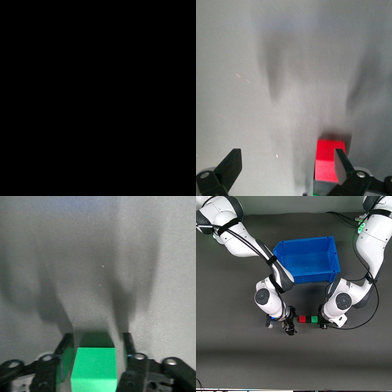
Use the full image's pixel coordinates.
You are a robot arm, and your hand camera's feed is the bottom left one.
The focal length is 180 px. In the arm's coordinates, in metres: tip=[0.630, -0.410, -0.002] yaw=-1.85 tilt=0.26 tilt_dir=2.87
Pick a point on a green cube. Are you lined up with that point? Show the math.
Green cube: pixel (95, 366)
Going straight down, the gripper lands at: (98, 348)
Error right in the image ~ -0.001 m
Error up in the image ~ 0.013 m (measured in the arm's xy plane; from this camera angle, the point appears below the landing spot)
Image right, in the arm's axes = (cos(yaw), sin(yaw)) = (cos(-1.85), sin(-1.85)) = (-0.276, -0.961)
Image up, in the arm's axes = (-sin(yaw), cos(yaw)) = (0.961, -0.276)
Move = error right * image right + error up * image up = -0.001 * (-0.276, -0.961) + 0.013 * (0.961, -0.276) = (0.013, -0.003) m
Goal = tip + move = (0.630, -0.410) + (0.013, -0.003) = (0.643, -0.413) m
Distance to move = sqrt(0.013**2 + (-0.003)**2) = 0.013 m
Lined up (within 0.02 m)? 0.013 < 0.02, so yes
